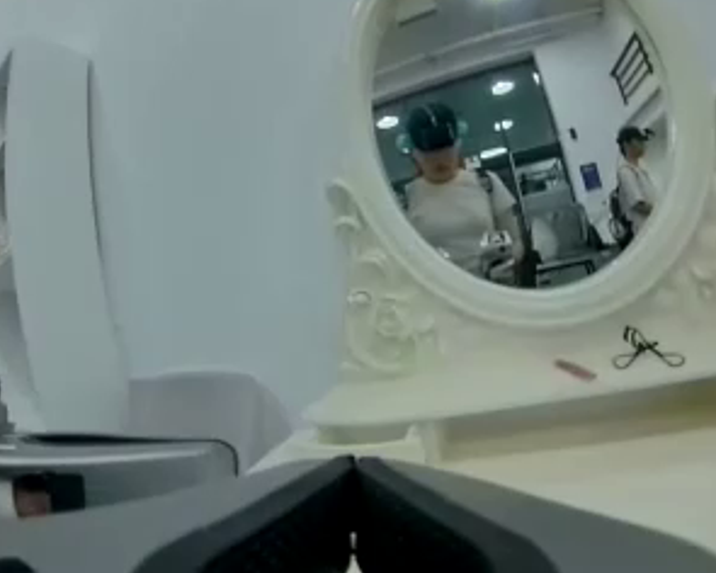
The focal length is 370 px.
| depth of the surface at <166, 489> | 121 millimetres |
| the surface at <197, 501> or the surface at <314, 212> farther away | The surface at <314, 212> |
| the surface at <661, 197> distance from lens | 410 millimetres |
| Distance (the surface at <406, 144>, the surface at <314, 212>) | 198 millimetres |
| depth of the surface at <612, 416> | 426 millimetres |
